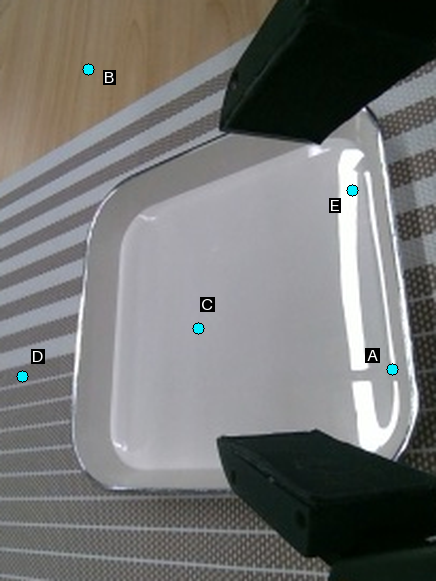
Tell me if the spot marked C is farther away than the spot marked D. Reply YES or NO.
NO

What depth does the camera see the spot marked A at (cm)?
15.8 cm

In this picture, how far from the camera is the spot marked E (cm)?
18.9 cm

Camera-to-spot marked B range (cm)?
33.5 cm

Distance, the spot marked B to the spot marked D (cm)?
21.6 cm

